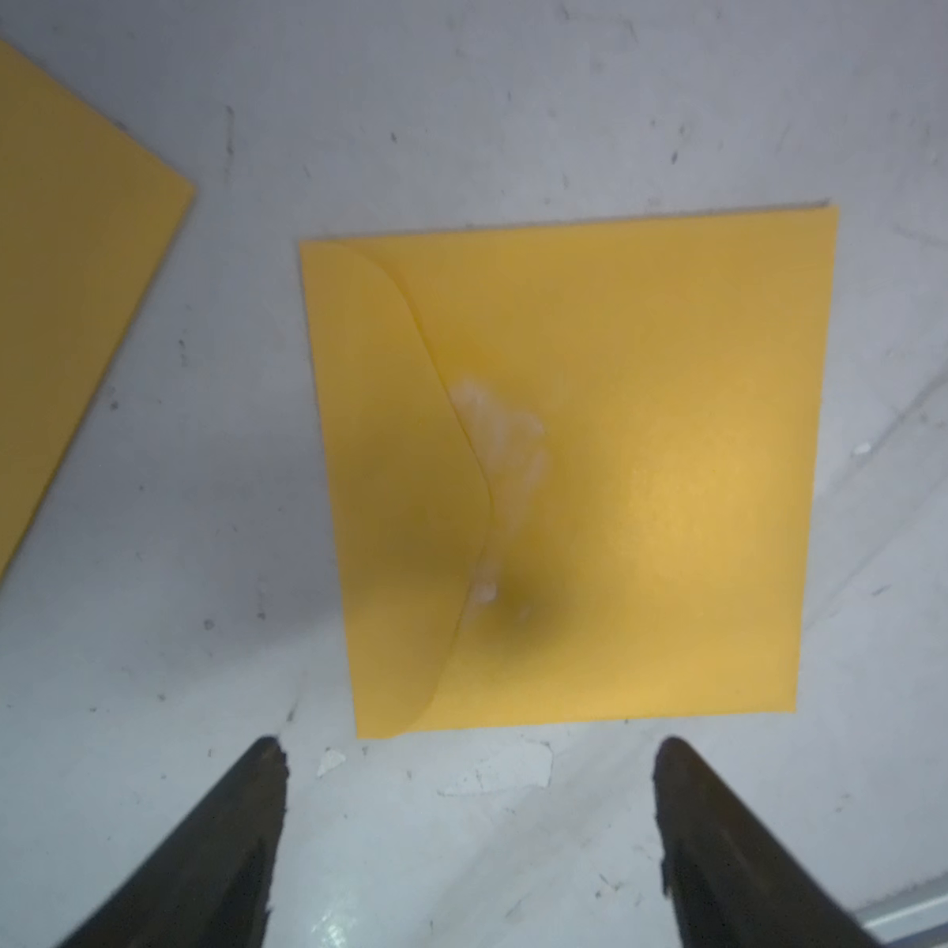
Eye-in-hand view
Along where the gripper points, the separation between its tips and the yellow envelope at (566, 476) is 4.5 cm.
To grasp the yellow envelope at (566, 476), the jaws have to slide right.
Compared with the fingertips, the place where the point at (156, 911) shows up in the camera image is lower.
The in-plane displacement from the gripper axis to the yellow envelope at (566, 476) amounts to 2.1 cm right and 3.2 cm up.
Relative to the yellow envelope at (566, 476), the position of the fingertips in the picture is lower.
